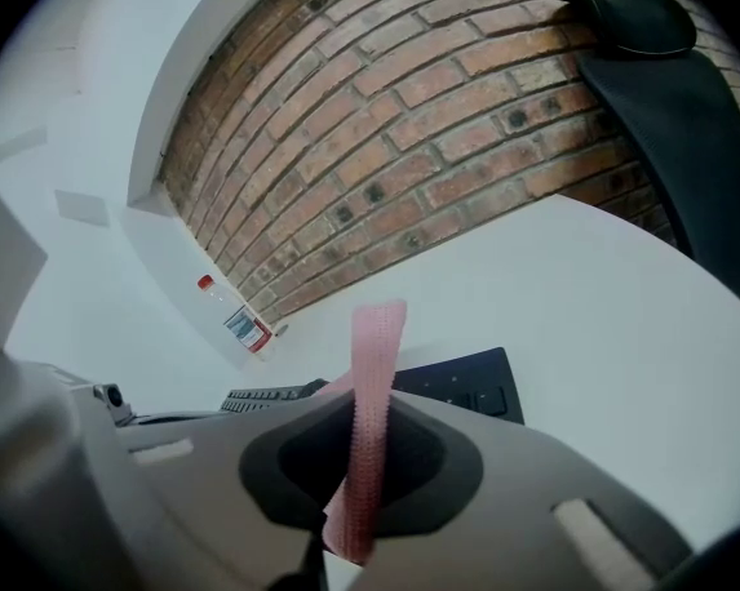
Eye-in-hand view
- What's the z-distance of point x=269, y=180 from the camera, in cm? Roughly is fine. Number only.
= 38
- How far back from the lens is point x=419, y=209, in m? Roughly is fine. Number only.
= 0.35
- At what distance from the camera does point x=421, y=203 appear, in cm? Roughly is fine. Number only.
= 34
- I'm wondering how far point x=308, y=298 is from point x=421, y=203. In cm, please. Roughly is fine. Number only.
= 39
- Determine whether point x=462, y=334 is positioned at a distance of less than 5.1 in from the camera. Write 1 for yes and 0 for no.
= 0
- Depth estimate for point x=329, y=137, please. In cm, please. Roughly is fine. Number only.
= 31
